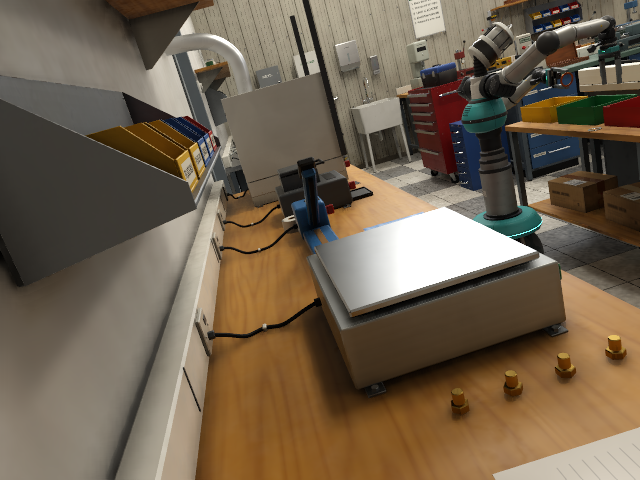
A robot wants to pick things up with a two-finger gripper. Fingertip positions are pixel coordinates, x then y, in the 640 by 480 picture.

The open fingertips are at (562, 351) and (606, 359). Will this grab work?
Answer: No

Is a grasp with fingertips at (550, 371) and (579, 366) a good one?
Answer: Yes

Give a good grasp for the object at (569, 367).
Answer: [[542, 366], [587, 375]]

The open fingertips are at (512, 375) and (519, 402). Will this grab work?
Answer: Yes

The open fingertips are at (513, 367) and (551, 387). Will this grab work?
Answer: No

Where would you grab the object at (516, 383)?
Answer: [[494, 397], [531, 378]]

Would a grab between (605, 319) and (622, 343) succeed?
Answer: No

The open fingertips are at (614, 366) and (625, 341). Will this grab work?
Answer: Yes

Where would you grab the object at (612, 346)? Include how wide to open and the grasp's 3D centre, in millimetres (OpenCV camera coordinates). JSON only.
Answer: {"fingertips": [[595, 361], [637, 343]], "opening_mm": 63, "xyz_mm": [370, 140, 639]}

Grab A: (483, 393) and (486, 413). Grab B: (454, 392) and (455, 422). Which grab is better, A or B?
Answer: B

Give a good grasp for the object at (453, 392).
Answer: [[438, 402], [481, 411]]

